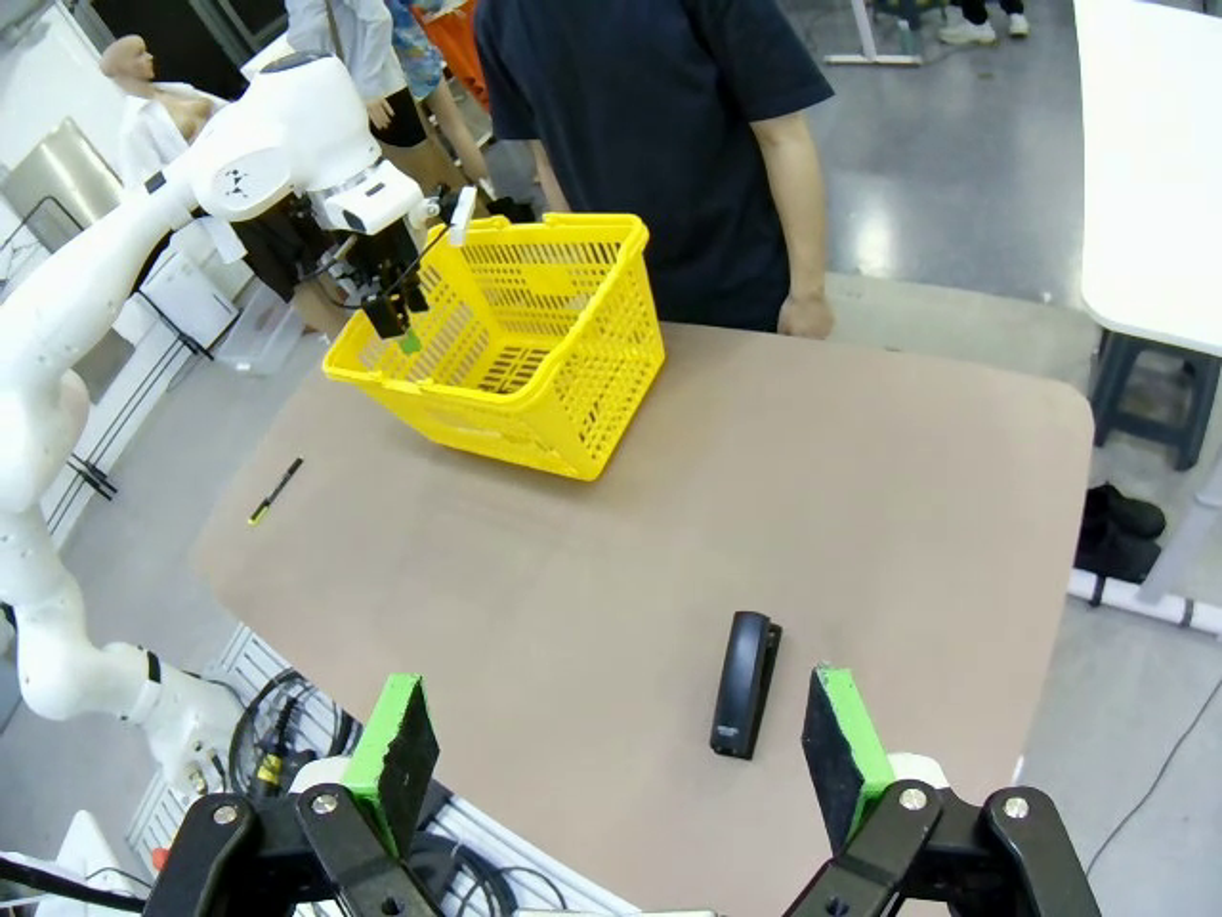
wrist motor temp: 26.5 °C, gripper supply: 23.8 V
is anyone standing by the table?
Yes, a person is standing at the far side of it.
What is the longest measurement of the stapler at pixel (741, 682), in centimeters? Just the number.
11.6
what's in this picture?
A robot workspace with a brown table holding a yellow basket, a stapler and a pen, with a white robot arm reaching over the basket.
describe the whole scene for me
A gripper with green-edged fingers hangs over a brown table, and a second, white arm reaches in from the left. A yellow plastic basket, a pen and a stapler are on the table. Someone in a dark short-sleeved shirt stands behind it, with mannequins in the background on the left and a white table on the right.
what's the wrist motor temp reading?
The wrist motor is at 26.5 °C.
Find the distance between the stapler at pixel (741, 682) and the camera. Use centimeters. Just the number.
52.4
